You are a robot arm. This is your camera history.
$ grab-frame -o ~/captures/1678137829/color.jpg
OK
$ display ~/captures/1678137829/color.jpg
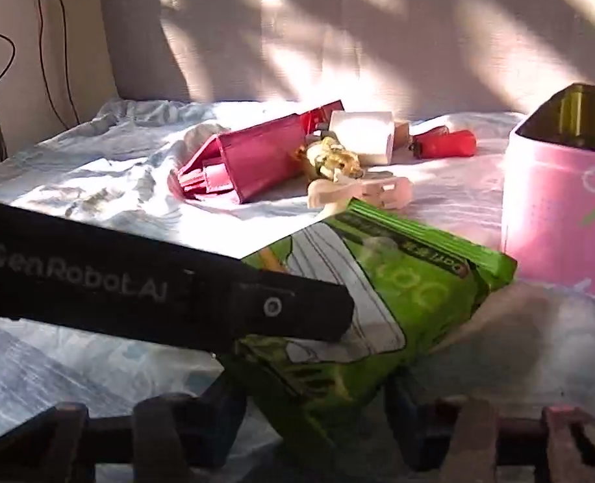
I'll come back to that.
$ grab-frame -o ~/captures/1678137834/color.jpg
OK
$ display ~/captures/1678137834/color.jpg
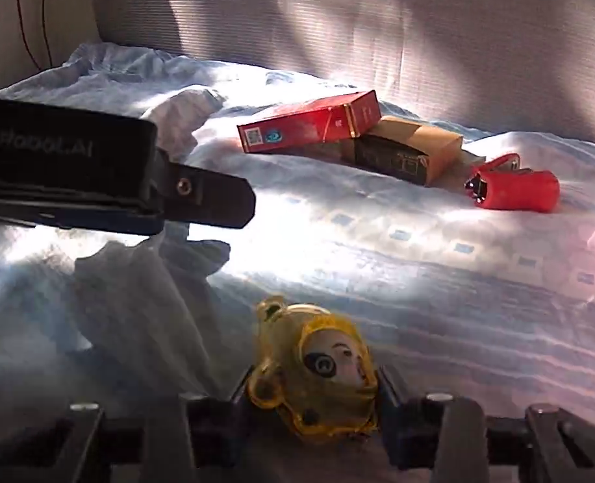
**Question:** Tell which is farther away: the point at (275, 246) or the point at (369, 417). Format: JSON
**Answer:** {"result": "point at (275, 246)"}

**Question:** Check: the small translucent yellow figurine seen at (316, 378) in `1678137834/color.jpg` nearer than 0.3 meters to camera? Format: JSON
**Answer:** {"result": true}

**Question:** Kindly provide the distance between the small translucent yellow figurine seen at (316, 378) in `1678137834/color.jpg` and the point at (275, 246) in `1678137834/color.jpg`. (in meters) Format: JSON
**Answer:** {"result_m": 0.118}

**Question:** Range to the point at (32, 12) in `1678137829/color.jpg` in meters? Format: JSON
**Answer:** {"result_m": 0.699}

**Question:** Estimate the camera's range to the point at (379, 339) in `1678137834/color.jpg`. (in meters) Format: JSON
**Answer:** {"result_m": 0.181}

